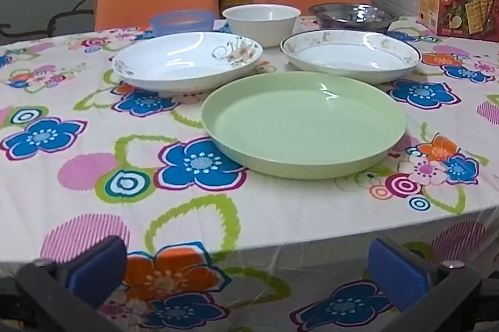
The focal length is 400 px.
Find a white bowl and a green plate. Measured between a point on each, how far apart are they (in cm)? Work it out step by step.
White bowl: pixel (267, 24), depth ≈ 54.3 cm
Green plate: pixel (282, 124), depth ≈ 37.5 cm
Gap in the image plane ≈ 14.8 cm
Depth gap = 54.3 - 37.5 = 16.8 cm
Distance = sqrt(gap in the image plane^2 + depth gap^2) = sqrt(14.8^2 + 16.8^2) = 22.4 cm
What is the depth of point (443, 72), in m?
0.503
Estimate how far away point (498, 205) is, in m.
0.263
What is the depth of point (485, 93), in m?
0.444
